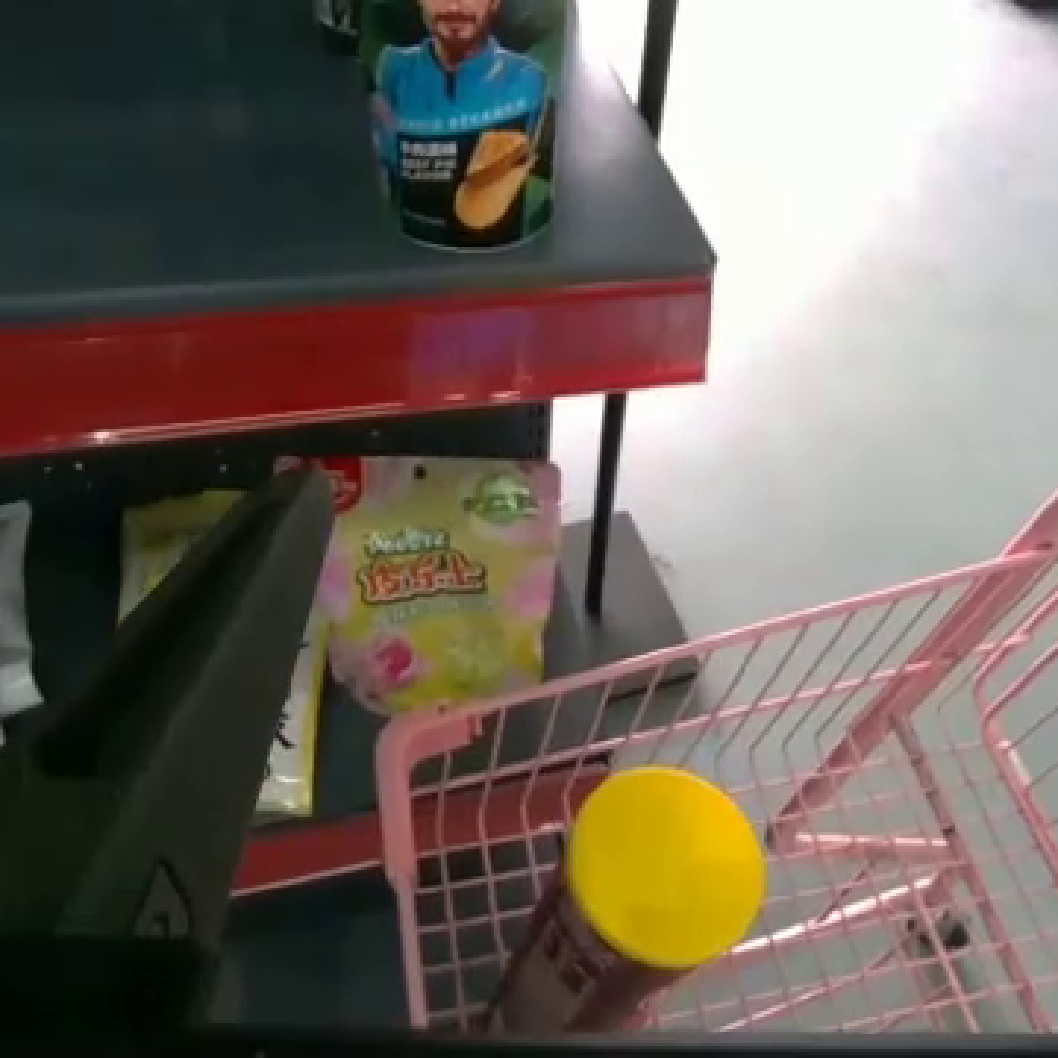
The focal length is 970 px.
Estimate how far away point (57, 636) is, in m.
0.683
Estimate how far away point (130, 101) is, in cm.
39.0
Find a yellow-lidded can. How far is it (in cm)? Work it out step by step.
Pixel: (656, 894)
Opposite edges: (554, 883), (714, 957)
Size in the image = sqrt((714 - 554)^2 + (957 - 883)^2) = 176 px
Actual size ≈ 5.8 cm
Distance from the camera = focal length * actual size / size in the image = 970 * 5.8 / 176 = 32.0 cm
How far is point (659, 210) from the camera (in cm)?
35.4
